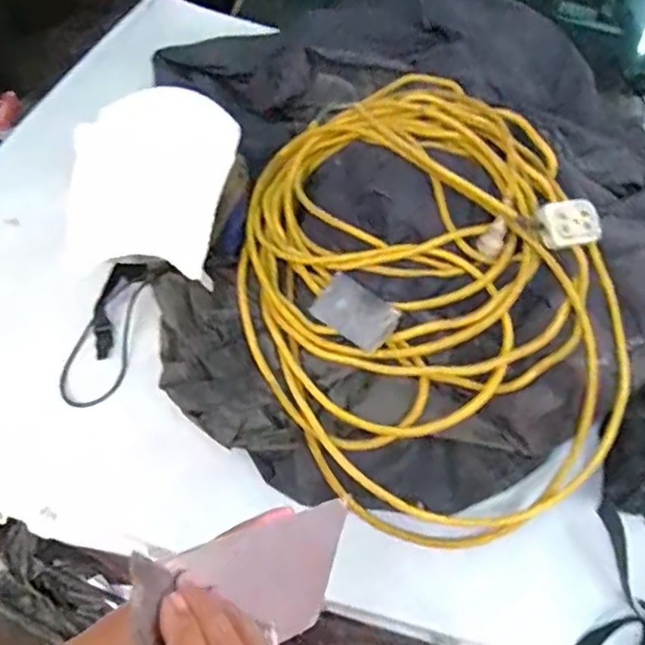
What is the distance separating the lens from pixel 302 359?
2.643 feet

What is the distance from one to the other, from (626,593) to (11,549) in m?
0.982

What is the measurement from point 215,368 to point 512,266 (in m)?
0.423

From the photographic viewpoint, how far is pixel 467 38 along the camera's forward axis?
3.660 ft

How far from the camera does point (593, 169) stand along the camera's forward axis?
2.976 ft

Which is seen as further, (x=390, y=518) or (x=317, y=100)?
(x=317, y=100)

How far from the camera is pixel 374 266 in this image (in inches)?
32.35

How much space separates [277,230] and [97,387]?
350 mm

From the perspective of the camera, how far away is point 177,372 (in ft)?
2.590

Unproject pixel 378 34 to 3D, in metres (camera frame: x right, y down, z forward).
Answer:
(0.102, -0.528, 1.101)

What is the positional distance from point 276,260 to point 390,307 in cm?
21.8

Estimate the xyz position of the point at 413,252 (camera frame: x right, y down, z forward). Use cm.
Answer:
(12.5, -9.6, 82.3)

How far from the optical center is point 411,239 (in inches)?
33.30

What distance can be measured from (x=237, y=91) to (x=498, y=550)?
0.942 m

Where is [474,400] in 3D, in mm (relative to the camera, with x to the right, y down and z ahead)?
(185, 95, 730)

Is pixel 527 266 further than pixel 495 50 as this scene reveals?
No

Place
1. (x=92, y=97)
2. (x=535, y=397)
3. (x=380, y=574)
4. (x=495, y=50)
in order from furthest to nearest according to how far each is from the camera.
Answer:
(x=92, y=97), (x=495, y=50), (x=380, y=574), (x=535, y=397)

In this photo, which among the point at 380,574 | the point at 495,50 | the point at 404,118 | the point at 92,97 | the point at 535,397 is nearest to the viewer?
the point at 535,397

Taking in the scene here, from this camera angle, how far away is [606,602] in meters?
0.728

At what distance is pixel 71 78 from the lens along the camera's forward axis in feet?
4.239

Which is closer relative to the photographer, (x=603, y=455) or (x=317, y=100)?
(x=603, y=455)

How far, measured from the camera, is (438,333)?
2.508 ft

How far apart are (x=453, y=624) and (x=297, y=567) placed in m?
0.480
